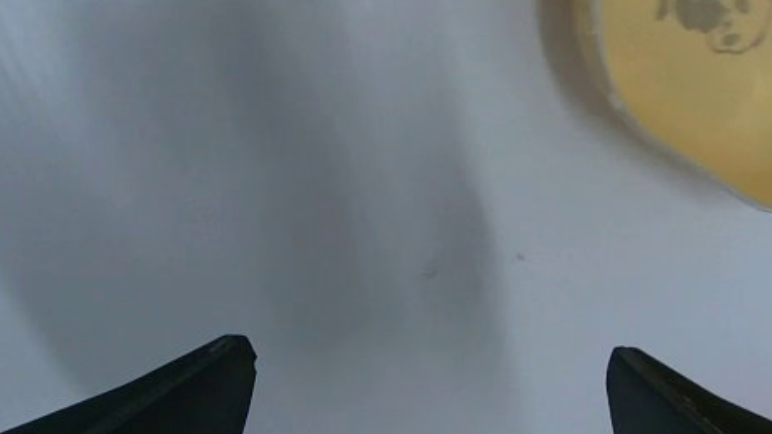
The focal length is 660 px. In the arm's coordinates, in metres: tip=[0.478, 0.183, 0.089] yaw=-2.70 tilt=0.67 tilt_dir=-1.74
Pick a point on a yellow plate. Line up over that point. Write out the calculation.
Yellow plate: at (766, 17)
Where the gripper would land: (344, 265)
Error right in the picture ≈ 0.153 m
Error up in the picture ≈ 0.077 m
Picture right, in the arm's axes = (cos(yaw), sin(yaw)) = (cos(-2.70), sin(-2.70)) = (-0.904, -0.427)
Picture up, in the arm's axes = (-sin(yaw), cos(yaw)) = (0.427, -0.904)
Move = error right × picture right + error up × picture up = 0.153 × (-0.904, -0.427) + 0.077 × (0.427, -0.904) = (-0.105, -0.135) m
Goal = tip + move = (0.478, 0.183) + (-0.105, -0.135) = (0.373, 0.048) m
Distance to move = √((-0.105)² + (-0.135)²) = 0.171 m
Already lined up (within 0.02 m)? 0.171 ≥ 0.02, so no
